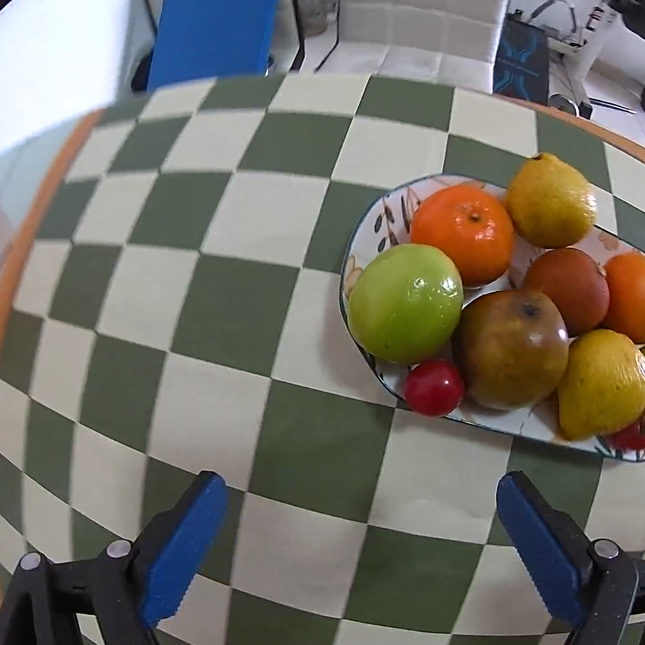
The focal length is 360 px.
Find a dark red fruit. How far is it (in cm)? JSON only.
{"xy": [433, 385], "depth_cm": 16.9}
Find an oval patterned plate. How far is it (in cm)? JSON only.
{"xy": [381, 228], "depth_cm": 20.8}
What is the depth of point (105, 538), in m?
0.21
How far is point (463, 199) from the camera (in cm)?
17.4
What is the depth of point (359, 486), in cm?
21.2
